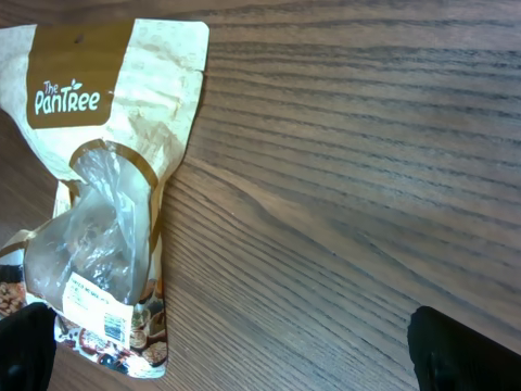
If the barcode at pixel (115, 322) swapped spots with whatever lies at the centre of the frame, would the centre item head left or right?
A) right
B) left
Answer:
B)
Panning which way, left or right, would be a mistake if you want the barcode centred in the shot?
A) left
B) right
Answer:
B)
